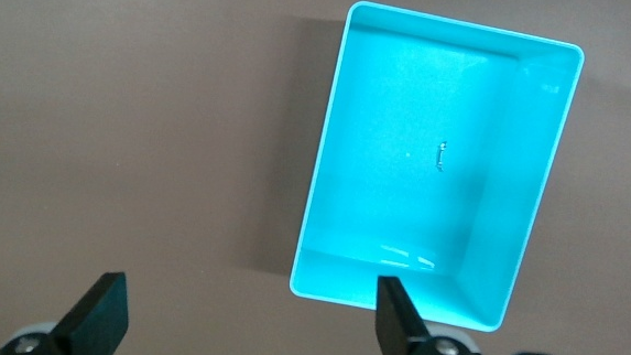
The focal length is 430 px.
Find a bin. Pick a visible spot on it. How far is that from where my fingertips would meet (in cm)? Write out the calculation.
Where the fingertips would meet: at (255, 284), depth ≈ 16.4 cm
Bin: at (413, 195), depth ≈ 55.4 cm
Ahead = object depth - fingertip depth = 55.4 - 16.4 = 39.0 cm
Right of the fingertips ≈ 18.0 cm
Down from the fingertips ≈ 2.6 cm
Total distance = √(ahead² + right² + down²) = √(39.0² + 18.0² + 2.6²) = 43.0 cm
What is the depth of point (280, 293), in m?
0.578
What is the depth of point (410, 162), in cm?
54.7
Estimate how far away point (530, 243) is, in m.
0.561
